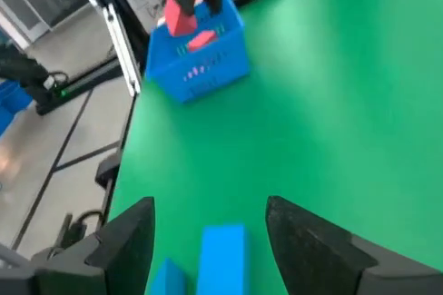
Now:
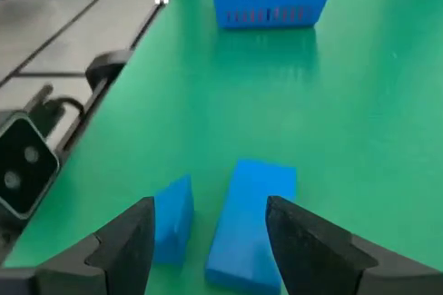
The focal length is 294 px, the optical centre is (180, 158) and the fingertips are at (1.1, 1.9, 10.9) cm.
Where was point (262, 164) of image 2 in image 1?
[223, 226]
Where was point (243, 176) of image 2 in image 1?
[211, 241]
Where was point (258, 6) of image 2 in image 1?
[204, 78]
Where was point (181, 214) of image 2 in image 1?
[166, 289]
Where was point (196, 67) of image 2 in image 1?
[172, 144]
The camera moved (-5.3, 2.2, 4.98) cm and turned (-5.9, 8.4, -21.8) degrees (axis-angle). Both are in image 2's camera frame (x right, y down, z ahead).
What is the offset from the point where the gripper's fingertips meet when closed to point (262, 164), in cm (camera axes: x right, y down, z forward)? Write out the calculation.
In image 1: (223, 226)
Lens distortion: small
Without the rotation = (223, 226) rotated by (5.9, -8.4, 21.8) degrees = (158, 198)
Disparity in x = 158 - 262 = -104 px
Pixels from centre = 158 - 180 = -22 px
Depth = (focal length × move right - pixels from centre × move ahead) / disparity = (294 × (-5.3) - (-22) × 4.98) / (-104) = (-1558.2 - (-109.56)) / (-104) = -1448.64 / (-104) = 13.9 cm
Right of the camera = (x - centre x) × depth / focal length = (262 - 180) × 13.9 / 294 = 3.9 cm
Down from the camera = (y - centre y) × depth / focal length = (164 - 158) × 13.9 / 294 = 0.3 cm
From the fingertips = (right, down, depth) - fingertips = (3.9, 0.3, 13.9) - (1.1, 1.9, 10.9) = (2.8, -1.6, 3.0) cm
Would the fingertips close on that exact spot? no
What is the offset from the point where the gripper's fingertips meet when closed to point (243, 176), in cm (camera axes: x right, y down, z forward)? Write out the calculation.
In image 1: (211, 241)
Lens distortion: small
Without the rotation = (211, 241) rotated by (5.9, -8.4, 21.8) degrees = (142, 207)
Disparity in x = 142 - 243 = -101 px
Pixels from centre = 142 - 180 = -38 px
Depth = (focal length × move right - pixels from centre × move ahead) / disparity = (294 × (-5.3) - (-38) × 4.98) / (-101) = (-1558.2 - (-189.24)) / (-101) = -1368.96 / (-101) = 13.6 cm
Right of the camera = (x - centre x) × depth / focal length = (243 - 180) × 13.6 / 294 = 2.9 cm
Down from the camera = (y - centre y) × depth / focal length = (176 - 158) × 13.6 / 294 = 0.8 cm
From the fingertips = (right, down, depth) - fingertips = (2.9, 0.8, 13.6) - (1.1, 1.9, 10.9) = (1.8, -1.1, 2.7) cm
Would the fingertips close on that exact spot? no
